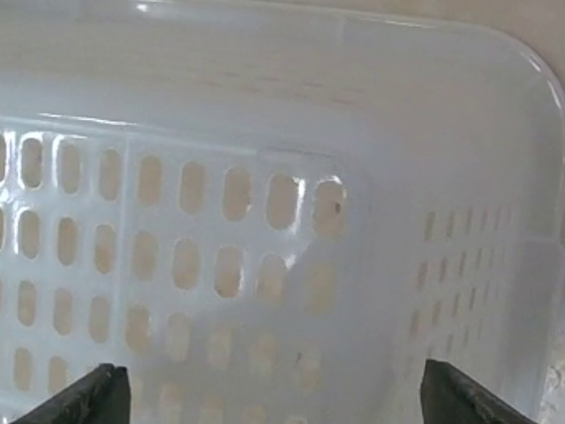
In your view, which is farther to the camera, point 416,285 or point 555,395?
point 555,395

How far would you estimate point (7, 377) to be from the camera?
0.534 ft

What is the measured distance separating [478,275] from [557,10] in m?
0.09

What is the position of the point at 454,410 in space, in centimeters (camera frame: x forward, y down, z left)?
(12.0, 3.4, -3.0)

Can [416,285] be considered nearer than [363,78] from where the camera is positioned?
Yes

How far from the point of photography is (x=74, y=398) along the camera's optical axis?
11.6 centimetres

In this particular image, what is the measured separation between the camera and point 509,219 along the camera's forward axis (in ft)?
0.69

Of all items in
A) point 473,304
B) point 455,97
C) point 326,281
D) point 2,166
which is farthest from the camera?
point 455,97

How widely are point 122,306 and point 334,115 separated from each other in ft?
0.20

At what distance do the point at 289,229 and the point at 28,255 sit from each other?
0.204 ft

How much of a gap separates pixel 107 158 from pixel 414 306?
7.2 centimetres

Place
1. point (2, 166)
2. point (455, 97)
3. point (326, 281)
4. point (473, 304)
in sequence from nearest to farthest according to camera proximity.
point (326, 281) < point (2, 166) < point (473, 304) < point (455, 97)

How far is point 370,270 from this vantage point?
133 mm

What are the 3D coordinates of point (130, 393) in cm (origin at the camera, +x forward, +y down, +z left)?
(14.5, 3.8, 3.1)

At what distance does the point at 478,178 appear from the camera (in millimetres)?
177

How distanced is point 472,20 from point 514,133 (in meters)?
0.04

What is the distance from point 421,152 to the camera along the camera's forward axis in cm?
14.0

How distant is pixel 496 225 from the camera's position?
0.645 ft

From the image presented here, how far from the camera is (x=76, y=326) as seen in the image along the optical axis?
155 millimetres

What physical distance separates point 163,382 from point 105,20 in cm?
15.7

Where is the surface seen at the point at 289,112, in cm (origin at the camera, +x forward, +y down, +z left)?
(14.1, -1.9, -0.2)

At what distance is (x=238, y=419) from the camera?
0.14 m

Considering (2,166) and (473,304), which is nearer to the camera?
(2,166)
